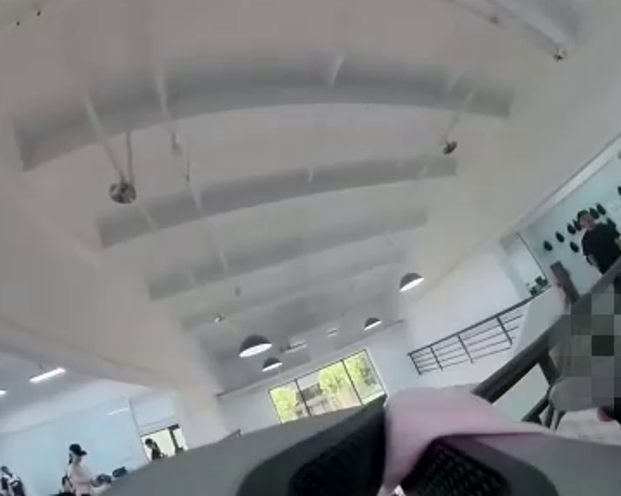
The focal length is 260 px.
**Question:** Range to the spot at pixel (538, 63)?
A: 1.3 m B: 2.4 m
**Answer:** B: 2.4 m

**Question:** What's the z-distance of the spot at pixel (294, 140) from the camera?
A: 1.9 m B: 5.3 m C: 3.2 m D: 1.2 m
**Answer:** C: 3.2 m

**Question:** Work out whether the spot at pixel (384, 161) or the spot at pixel (211, 265) is the more distant one.
A: the spot at pixel (211, 265) B: the spot at pixel (384, 161)
**Answer:** A: the spot at pixel (211, 265)

**Question:** Can you estimate how far the spot at pixel (409, 125) is from the spot at pixel (211, 265)?
A: 7.9 m B: 3.9 m
**Answer:** B: 3.9 m

**Question:** Is the spot at pixel (528, 161) more distant from the camera than 1.7 m?
A: Yes B: No
**Answer:** A: Yes

**Question:** What depth does the camera see the spot at pixel (255, 154) at?
A: 3.2 m B: 0.8 m C: 6.3 m D: 1.6 m
**Answer:** A: 3.2 m

**Question:** Please report the distance between the lens and the spot at pixel (409, 125).
A: 5.7 m B: 9.5 m C: 3.4 m D: 2.0 m
**Answer:** C: 3.4 m

